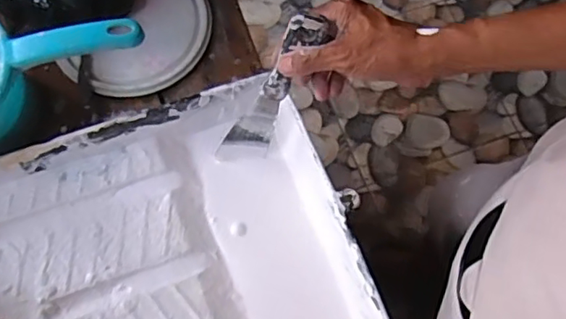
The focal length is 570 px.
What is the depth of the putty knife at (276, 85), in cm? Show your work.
Edge pixels: (319, 15), (237, 158)
Physical size across the line of sight ≈ 15.1 cm
Apparent size = √((319 − 237)² + (158 − 15)²) = 165 px
Distance = focal length × physical size / apparent size = 570 × 15.1 / 165 = 52.2 cm
